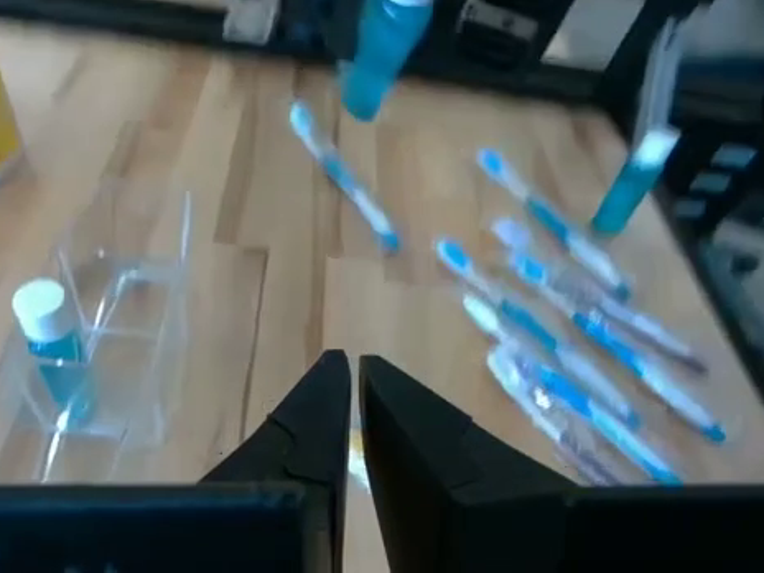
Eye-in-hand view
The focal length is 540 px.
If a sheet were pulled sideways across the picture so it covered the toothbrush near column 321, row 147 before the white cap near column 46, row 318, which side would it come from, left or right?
right
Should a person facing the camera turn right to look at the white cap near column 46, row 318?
yes
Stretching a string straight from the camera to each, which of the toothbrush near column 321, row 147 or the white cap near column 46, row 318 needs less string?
the white cap
